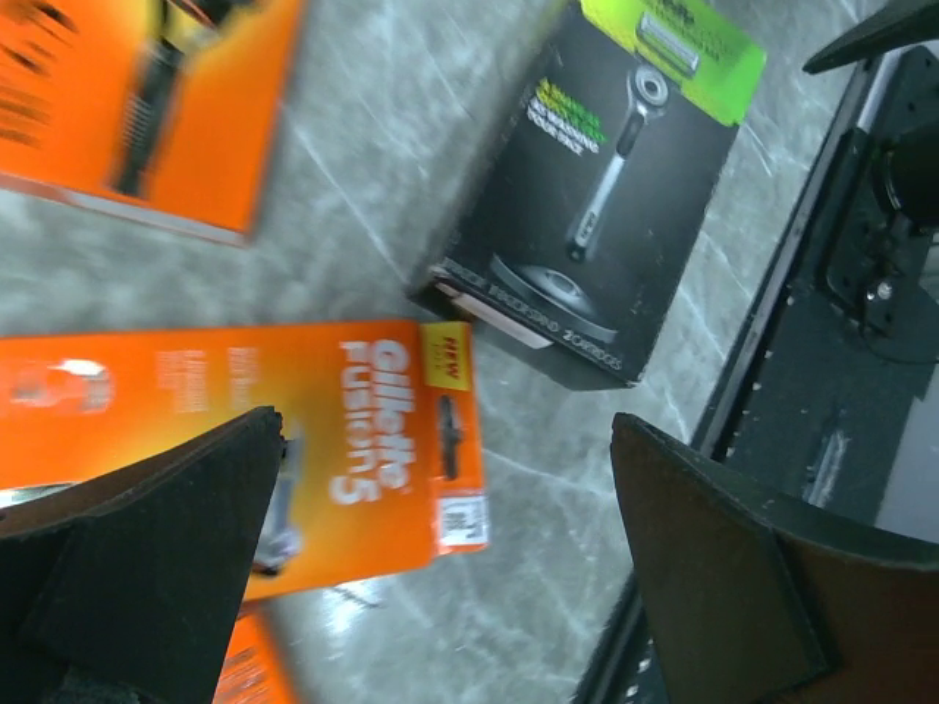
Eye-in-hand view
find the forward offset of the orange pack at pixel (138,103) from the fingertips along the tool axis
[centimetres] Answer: 12.2 cm
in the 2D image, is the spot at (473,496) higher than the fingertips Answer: No
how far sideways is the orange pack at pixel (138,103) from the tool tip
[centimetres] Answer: Left 11.7 cm
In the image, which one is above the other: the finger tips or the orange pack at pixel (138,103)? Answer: The orange pack at pixel (138,103)
